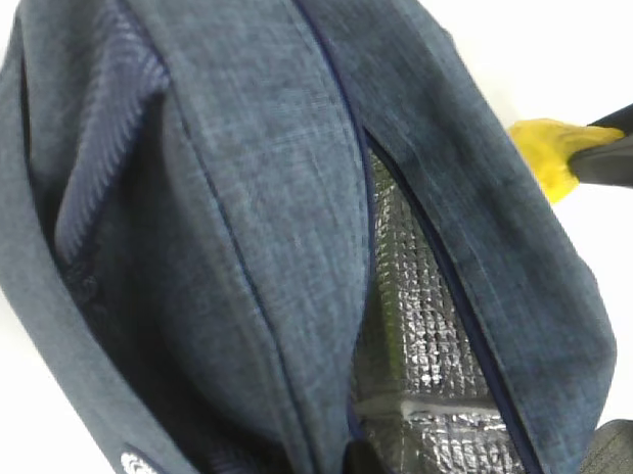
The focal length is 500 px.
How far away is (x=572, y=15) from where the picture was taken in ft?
1.576

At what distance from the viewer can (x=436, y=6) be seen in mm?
408

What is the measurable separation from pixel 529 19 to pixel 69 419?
1.543 feet

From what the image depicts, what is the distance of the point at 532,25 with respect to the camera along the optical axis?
1.489 ft

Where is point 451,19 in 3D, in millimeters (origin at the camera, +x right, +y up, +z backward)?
(112, 180, -412)

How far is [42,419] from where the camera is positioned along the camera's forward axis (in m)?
0.253

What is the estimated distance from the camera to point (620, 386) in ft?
1.371

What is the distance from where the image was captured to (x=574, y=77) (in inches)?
18.30

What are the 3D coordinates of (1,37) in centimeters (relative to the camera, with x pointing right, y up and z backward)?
(-17.1, 10.9, -27.2)

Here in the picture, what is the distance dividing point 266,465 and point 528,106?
0.406m

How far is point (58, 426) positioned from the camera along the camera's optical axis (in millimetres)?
255

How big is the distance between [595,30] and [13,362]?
554mm

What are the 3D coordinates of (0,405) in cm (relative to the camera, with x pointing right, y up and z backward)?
(-15.2, -8.1, -24.7)

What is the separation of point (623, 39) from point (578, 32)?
0.222 feet

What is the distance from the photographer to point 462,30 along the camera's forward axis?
1.365 feet

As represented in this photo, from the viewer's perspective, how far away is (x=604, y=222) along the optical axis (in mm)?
445

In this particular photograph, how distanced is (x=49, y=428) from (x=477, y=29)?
1.367 feet
